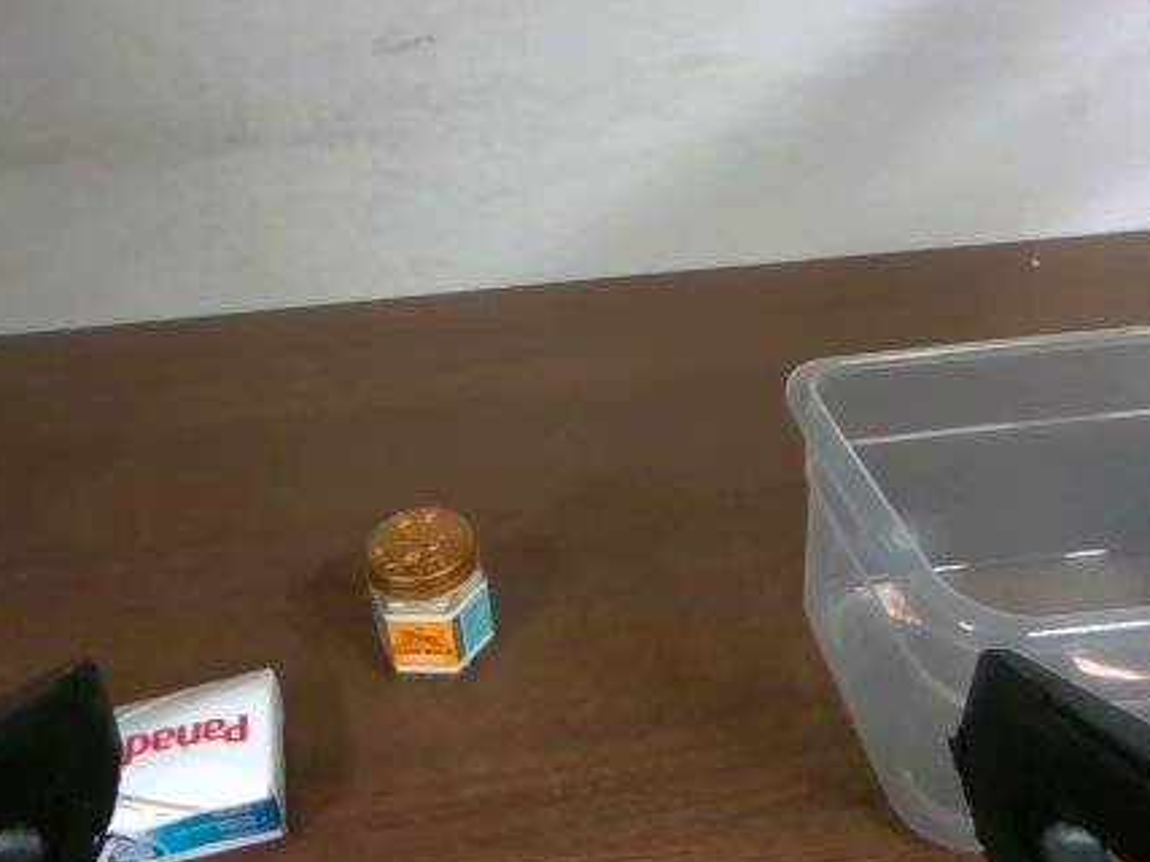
A gripper closing on the container at (421, 548) needs an opening of about four centimetres.
Taking its longest dimension, the container at (421, 548) measures about six centimetres.
The camera sees the container at (421, 548) at a depth of thirty centimetres.
